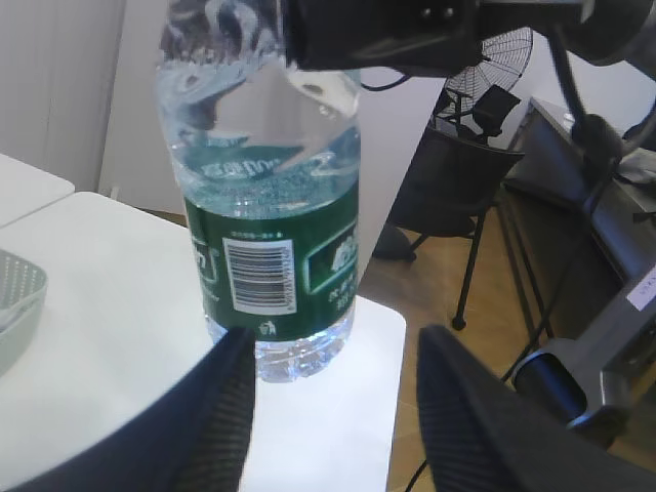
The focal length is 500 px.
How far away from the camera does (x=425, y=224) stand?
192.6 cm

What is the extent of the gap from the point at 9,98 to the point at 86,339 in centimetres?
109.5

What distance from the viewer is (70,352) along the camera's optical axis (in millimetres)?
563

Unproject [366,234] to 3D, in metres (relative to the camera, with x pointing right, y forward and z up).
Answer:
(0.131, 1.724, -0.016)

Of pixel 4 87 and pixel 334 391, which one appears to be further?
pixel 4 87

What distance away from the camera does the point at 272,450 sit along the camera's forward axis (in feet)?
1.76

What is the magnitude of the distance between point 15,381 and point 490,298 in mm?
2162

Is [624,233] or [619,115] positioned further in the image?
[619,115]

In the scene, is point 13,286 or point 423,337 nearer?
point 423,337

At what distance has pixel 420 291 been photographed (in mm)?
2227

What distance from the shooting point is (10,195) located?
0.78 metres

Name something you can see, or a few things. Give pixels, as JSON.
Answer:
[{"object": "bottle", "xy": [272, 227]}]

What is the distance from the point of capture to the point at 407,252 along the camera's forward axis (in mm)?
2469

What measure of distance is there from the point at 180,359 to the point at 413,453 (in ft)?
3.15

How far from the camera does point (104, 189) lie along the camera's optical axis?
2.00 meters

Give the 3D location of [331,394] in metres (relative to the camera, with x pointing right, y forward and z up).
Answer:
(0.004, 0.632, -0.205)

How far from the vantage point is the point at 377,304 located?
84.0 cm

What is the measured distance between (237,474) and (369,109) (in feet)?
4.75
